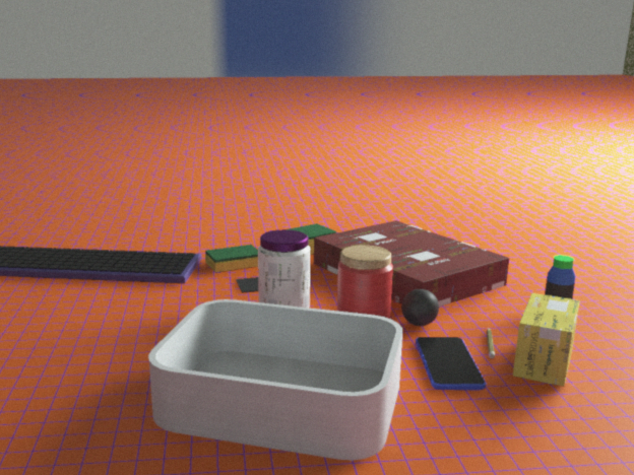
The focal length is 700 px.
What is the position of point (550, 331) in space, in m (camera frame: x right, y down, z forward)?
(0.292, 0.118, 0.887)

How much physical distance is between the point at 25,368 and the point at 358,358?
0.443 metres

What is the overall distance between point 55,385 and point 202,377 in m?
0.247

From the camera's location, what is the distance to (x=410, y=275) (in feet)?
3.702

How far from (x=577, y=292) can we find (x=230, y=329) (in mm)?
620

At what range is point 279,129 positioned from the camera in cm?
292.2

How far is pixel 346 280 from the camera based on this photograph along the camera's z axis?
40.54 inches

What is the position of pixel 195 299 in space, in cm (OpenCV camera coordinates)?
(-20.2, 10.4, 115.1)

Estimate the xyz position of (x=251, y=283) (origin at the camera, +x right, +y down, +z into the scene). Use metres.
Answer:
(-0.115, 0.081, 1.219)

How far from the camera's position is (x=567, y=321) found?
0.909 m

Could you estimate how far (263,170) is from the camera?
7.038 ft

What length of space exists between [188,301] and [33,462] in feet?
1.483

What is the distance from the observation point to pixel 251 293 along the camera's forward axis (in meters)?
1.181

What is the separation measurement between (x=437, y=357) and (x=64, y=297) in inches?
24.44

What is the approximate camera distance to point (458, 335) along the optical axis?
40.94 inches

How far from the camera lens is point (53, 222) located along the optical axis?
157.0 cm

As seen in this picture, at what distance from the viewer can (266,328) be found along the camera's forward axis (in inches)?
37.23
